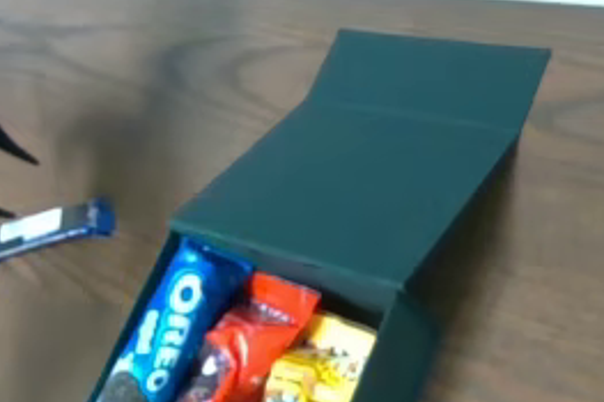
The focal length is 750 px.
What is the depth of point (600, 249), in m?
0.510
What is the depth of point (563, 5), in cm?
59.4
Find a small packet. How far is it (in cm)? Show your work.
Pixel: (258, 331)
Opposite edges: (201, 358), (261, 396)
Size in pixels = sqrt((261 - 201)**2 + (396 - 358)**2) = 71 px
Real size ~ 5.1 cm
Distance from the camera = focal length * real size / size in pixels = 750 * 5.1 / 71 = 53.9 cm
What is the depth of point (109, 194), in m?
0.698
